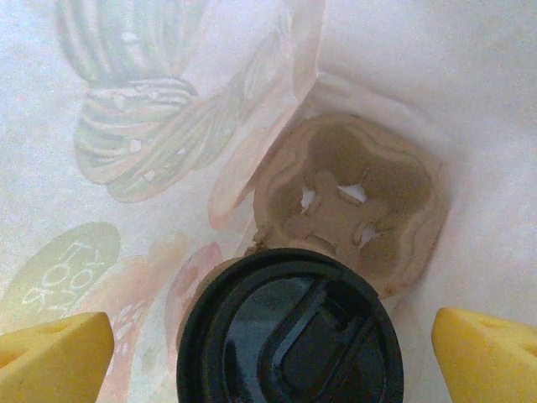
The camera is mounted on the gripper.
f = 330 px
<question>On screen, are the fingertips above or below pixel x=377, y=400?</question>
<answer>The fingertips appear above pixel x=377, y=400 in the frame.</answer>
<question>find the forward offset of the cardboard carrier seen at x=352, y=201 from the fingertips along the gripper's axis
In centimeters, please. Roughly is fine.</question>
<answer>About 16 cm, forward only.</answer>
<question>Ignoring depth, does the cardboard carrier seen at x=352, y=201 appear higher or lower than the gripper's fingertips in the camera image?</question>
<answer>The cardboard carrier seen at x=352, y=201 is higher in the camera image.</answer>
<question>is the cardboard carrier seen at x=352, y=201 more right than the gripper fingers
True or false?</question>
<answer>true</answer>
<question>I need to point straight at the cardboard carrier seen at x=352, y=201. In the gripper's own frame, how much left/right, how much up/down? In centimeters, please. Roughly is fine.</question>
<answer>It's 6 cm to the right and 4 cm down in the gripper's frame.</answer>
